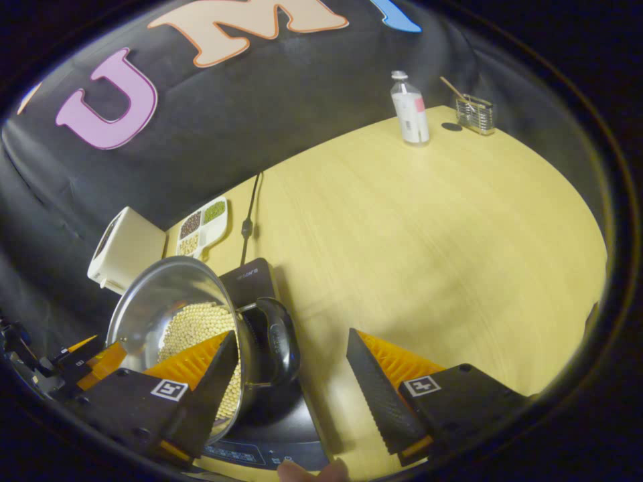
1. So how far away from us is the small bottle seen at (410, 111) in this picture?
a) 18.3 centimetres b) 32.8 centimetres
b) 32.8 centimetres
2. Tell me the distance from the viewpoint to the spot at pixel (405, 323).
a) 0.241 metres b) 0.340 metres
a) 0.241 metres
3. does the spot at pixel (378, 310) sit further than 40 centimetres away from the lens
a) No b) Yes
a) No
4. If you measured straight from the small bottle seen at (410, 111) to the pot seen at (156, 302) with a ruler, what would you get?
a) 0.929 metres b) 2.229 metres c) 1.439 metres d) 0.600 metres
d) 0.600 metres
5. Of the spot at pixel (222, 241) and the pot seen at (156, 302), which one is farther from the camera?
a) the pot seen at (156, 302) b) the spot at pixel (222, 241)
b) the spot at pixel (222, 241)
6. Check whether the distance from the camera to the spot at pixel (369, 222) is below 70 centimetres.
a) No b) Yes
b) Yes
